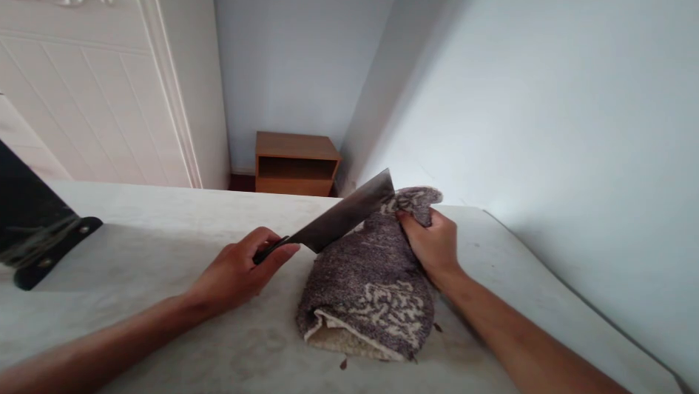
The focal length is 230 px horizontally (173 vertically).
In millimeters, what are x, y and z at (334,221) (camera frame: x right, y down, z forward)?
(-21, 44, 313)

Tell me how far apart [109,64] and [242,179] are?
1185 millimetres

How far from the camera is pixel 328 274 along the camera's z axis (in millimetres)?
280

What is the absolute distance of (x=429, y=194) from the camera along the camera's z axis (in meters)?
0.348

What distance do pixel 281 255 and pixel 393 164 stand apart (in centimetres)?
80.3

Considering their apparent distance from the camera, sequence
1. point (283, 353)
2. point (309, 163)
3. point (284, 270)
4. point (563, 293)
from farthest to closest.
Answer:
point (309, 163) > point (563, 293) > point (284, 270) > point (283, 353)

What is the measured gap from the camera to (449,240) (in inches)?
12.60

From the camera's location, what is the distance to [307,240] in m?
0.298

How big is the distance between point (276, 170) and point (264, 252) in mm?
1120

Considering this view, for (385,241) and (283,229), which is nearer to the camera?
(385,241)

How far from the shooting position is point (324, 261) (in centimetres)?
29.6

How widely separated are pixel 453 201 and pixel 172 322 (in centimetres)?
67.4

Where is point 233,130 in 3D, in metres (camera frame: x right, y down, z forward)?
(-0.751, -0.574, 1.390)

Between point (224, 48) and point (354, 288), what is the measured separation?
1.487m

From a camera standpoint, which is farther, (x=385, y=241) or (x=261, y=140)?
(x=261, y=140)

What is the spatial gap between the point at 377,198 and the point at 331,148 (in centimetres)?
116.7

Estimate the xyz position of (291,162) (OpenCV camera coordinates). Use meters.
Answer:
(-0.332, -0.263, 1.274)

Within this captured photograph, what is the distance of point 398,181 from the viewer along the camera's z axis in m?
0.936

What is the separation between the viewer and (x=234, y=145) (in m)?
1.479

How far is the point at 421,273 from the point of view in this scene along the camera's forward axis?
1.099ft

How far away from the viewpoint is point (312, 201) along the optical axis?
43.5 centimetres

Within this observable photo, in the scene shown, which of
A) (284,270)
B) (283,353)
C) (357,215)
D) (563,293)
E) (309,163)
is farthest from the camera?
(309,163)
